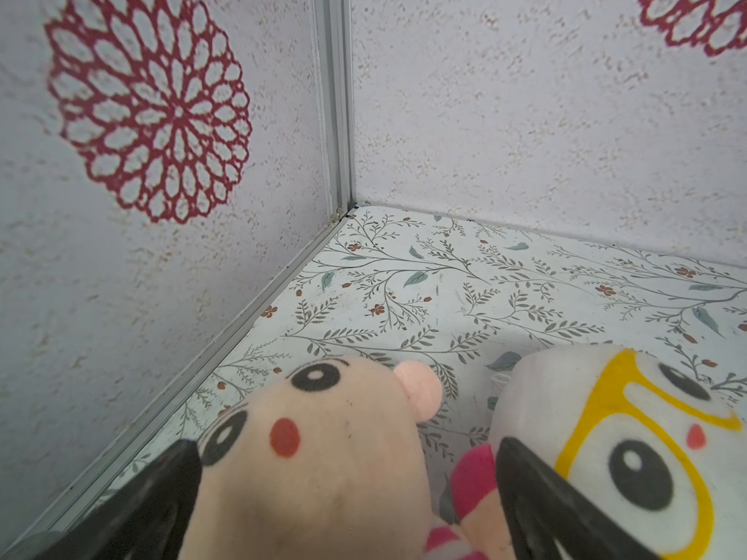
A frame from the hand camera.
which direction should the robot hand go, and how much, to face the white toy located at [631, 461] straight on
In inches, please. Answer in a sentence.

The sideways and vertical offset from the gripper's axis to the white toy located at [631, 461] is 4in to the right and 1in down.

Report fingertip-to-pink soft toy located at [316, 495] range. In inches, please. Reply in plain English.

Straight-line range from the fingertips to the pink soft toy located at [316, 495]: 1in.

